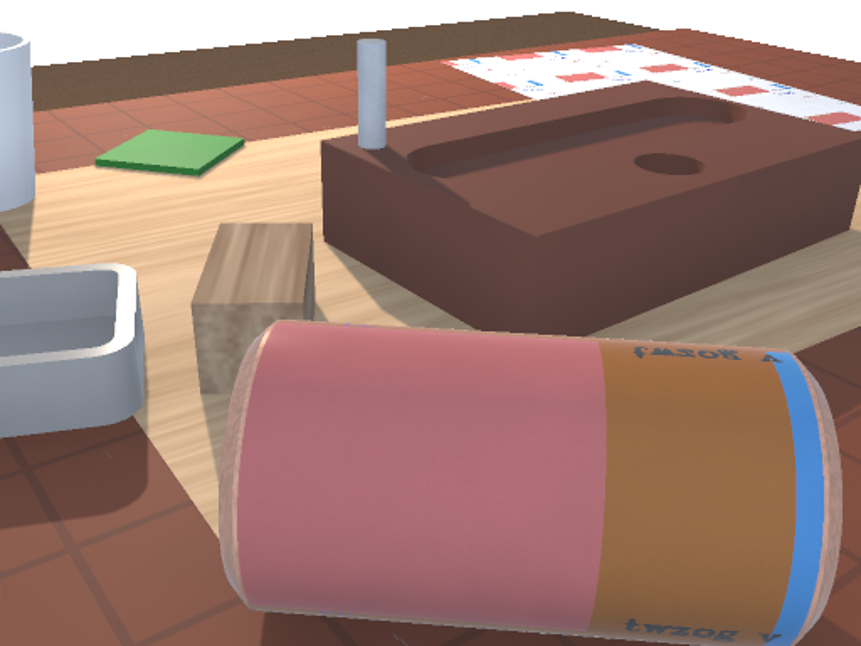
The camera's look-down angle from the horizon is 27 deg.
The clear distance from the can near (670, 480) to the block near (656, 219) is 8.1 cm.
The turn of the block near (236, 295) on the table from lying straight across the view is 86 deg.
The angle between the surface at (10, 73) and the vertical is 8 deg.
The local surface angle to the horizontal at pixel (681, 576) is 83 deg.
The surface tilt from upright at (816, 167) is 0 deg.
